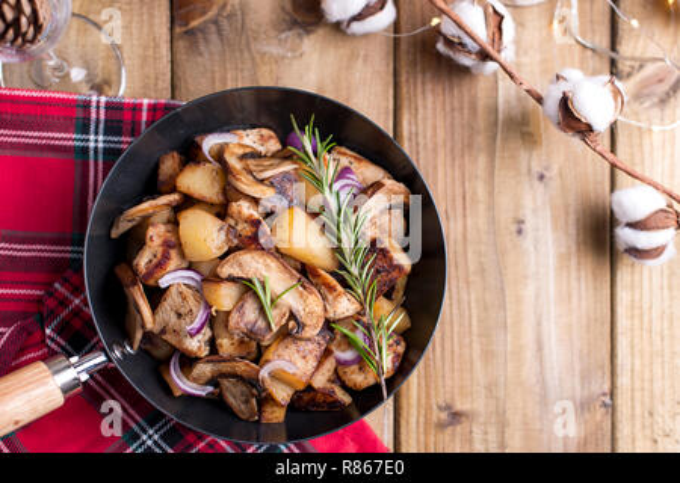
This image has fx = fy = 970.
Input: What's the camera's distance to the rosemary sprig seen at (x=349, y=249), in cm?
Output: ~63.3 centimetres
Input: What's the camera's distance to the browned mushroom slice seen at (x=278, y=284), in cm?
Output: ~63.4 centimetres
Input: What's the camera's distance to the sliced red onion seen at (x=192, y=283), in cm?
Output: ~64.7 centimetres
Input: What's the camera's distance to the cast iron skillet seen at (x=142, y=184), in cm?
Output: ~66.9 centimetres
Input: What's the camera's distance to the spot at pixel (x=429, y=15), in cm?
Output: ~73.7 centimetres
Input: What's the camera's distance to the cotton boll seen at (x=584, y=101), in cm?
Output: ~68.3 centimetres
